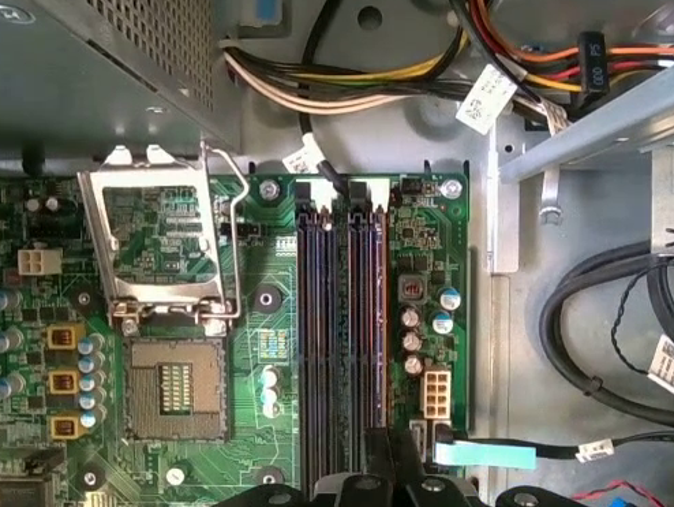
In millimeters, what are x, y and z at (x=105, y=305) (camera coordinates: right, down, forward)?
(-94, 21, 220)

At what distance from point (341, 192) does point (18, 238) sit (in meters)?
0.133

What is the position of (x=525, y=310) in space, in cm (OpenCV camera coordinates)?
(8.1, 2.5, 22.7)

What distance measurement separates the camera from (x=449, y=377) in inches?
7.98

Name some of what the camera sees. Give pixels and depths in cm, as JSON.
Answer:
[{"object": "empty processor socket", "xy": [172, 387], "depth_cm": 21.9}, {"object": "ram", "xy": [367, 327], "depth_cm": 20.9}]

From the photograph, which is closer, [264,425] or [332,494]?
[332,494]

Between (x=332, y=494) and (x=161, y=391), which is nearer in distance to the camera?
(x=332, y=494)

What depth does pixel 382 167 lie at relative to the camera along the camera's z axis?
8.83 inches

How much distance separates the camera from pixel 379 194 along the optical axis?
0.197 metres

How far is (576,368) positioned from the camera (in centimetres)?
21.9

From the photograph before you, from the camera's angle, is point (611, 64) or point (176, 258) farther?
point (176, 258)

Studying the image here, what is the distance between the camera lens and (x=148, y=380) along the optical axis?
0.218m

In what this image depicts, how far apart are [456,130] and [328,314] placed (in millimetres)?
92

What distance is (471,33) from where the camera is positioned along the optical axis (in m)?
0.169

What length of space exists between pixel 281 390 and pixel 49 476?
105 mm

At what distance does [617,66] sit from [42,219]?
0.227m

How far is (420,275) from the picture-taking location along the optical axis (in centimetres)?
20.7

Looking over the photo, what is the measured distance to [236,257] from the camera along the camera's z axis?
0.205 m
